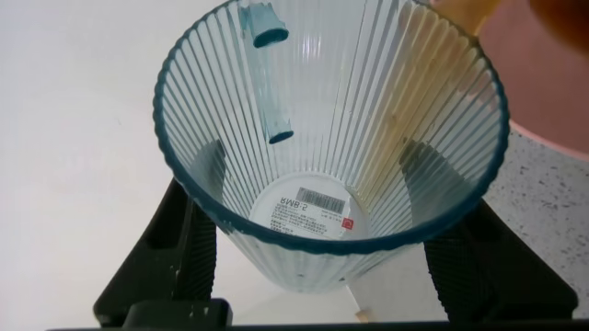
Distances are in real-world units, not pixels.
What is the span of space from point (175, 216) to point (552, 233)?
27.1cm

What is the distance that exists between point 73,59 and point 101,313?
32.0 centimetres

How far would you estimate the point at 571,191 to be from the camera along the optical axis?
0.195 m

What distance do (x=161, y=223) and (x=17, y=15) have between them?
12.24 inches

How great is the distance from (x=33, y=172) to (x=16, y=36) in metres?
0.164

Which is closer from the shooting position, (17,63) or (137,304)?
(137,304)

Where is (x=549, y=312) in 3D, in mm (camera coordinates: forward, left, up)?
(63, -56, -32)

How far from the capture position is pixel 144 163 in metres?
0.379

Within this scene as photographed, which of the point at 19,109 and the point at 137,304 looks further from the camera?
the point at 19,109

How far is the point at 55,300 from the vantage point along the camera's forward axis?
0.515 meters

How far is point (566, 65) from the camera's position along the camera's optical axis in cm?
13.3

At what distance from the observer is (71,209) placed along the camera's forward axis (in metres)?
0.402

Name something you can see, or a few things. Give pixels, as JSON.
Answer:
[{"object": "cup", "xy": [332, 119]}]

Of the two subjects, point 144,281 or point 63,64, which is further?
point 63,64

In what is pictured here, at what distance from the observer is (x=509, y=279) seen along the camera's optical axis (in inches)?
2.66

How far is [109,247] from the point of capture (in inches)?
18.27

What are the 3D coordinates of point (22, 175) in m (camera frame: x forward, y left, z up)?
(0.355, 0.321, -0.013)

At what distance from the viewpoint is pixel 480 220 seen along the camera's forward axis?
83 mm
